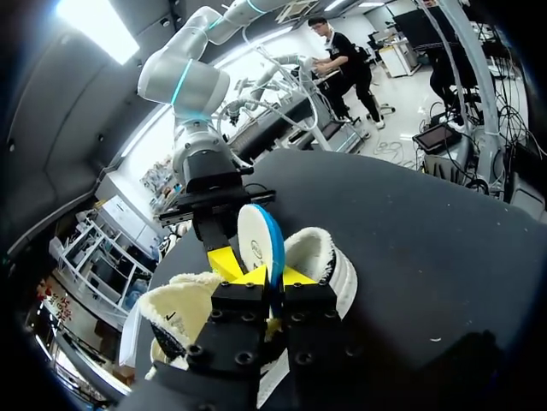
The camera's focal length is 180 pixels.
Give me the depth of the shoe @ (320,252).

Approximately 12.1 centimetres.

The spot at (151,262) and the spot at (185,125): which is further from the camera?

The spot at (151,262) is further.

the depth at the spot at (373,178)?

That's 20.4 centimetres.

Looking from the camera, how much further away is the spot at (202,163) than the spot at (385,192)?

By about 2.8 centimetres.

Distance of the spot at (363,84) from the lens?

148.7 centimetres or so.

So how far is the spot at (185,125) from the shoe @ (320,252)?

Roughly 29.4 centimetres in a straight line.

